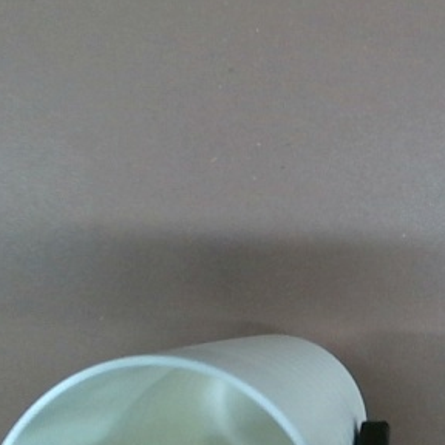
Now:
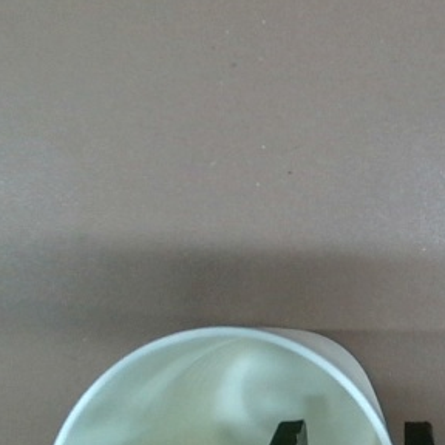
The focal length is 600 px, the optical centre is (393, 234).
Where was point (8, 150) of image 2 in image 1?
[29, 149]
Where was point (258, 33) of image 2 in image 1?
[253, 40]
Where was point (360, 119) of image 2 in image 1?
[346, 119]
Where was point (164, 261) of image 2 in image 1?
[171, 248]
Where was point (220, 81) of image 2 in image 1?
[218, 84]
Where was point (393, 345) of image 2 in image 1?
[376, 321]
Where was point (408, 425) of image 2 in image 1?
on the gripper
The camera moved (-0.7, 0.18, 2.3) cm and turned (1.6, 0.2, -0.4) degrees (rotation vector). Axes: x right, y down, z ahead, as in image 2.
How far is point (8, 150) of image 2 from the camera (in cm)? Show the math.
Same point in image 1: (29, 149)
Lens distortion: small
Corrected for the turn = (29, 149) rotated by (-1.6, -0.2, 0.4) degrees = (28, 163)
Disparity in x = 28 − 8 = 20 px
Pixels from centre = 28 − 393 = -365 px
Depth = (focal length × move right − pixels from centre × move ahead) ÷ disparity = (600 × (-0.7) − (-365) × 2.3) ÷ 20 = (-420 − (-839.5)) ÷ 20 = 419.5 ÷ 20 = 21.0 cm
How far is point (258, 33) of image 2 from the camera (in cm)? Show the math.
Same point in image 1: (253, 40)
Lens distortion: small
Corrected for the turn = (253, 40) rotated by (-1.6, -0.2, 0.4) degrees = (253, 57)
Disparity in y = 57 − 33 = 24 px
Pixels from centre = 57 − 234 = -177 px
Depth = (focal length × move down − pixels from centre × move ahead) ÷ disparity = (600 × 0.18 − (-177) × 2.3) ÷ 24 = (108 − (-407.1)) ÷ 24 = 515.1 ÷ 24 = 21.5 cm
